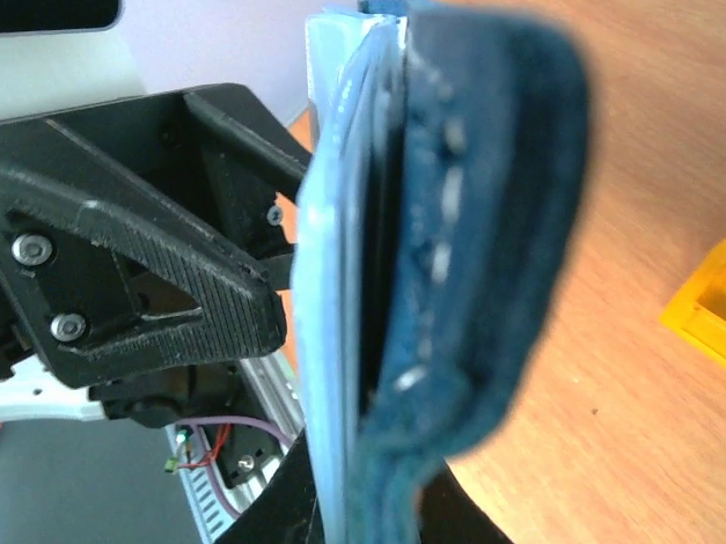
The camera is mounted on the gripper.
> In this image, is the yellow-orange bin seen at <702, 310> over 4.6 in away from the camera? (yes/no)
Yes
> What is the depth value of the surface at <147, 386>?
About 14.7 in
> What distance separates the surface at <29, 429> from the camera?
About 24.8 in
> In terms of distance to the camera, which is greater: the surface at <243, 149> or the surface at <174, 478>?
The surface at <174, 478>
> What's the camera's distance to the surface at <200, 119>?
About 5.1 in
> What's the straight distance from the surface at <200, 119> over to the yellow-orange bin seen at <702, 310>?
About 12.5 in
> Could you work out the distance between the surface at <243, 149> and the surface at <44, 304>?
About 2.4 in
